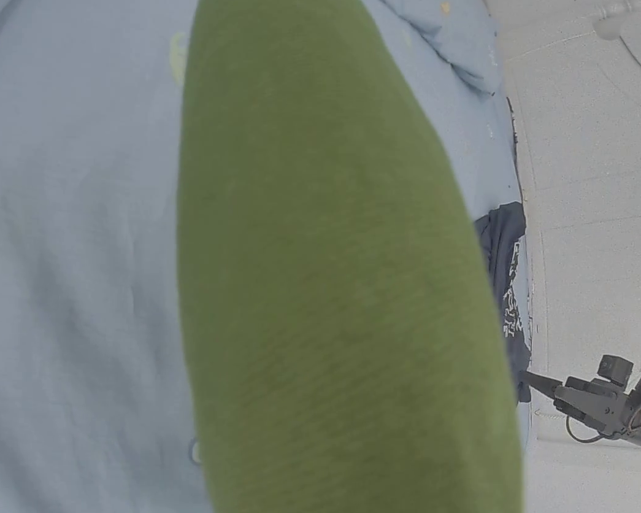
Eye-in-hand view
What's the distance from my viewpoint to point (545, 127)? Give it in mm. 845 mm
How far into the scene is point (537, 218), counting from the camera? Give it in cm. 82.6 cm
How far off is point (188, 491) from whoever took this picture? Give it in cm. 17.0 cm
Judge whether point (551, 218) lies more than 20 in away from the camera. yes
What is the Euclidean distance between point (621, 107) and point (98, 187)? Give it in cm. 118.1 cm
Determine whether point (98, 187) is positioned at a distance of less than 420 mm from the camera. yes
